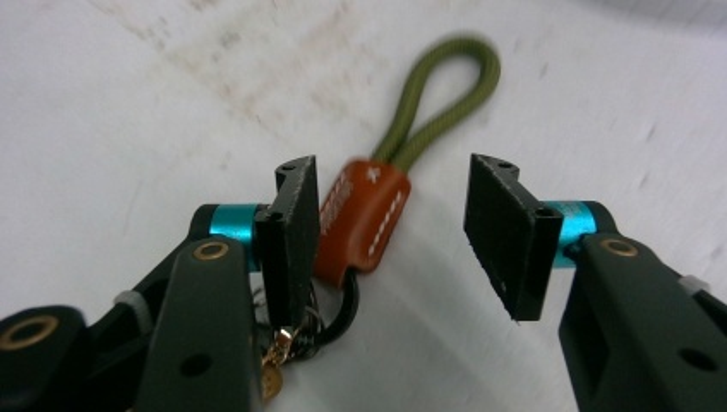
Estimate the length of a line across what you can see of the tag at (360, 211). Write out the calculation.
Actual span: about 4.1 cm
Edges: (329, 281), (382, 164)
Span in the image = sqrt((382 - 329)^2 + (281 - 164)^2) = 128 px
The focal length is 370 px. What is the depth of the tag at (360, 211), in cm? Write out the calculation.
Distance from the camera = focal length * actual span / span in the image = 370 * 4.1 / 128 = 11.9 cm
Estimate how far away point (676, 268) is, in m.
0.11
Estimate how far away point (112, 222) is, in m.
0.13
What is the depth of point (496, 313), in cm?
10.8
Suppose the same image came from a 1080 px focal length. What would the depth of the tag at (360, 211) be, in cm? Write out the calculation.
Distance from the camera = focal length * actual span / span in the image = 1080 * 4.1 / 128 = 34.6 cm
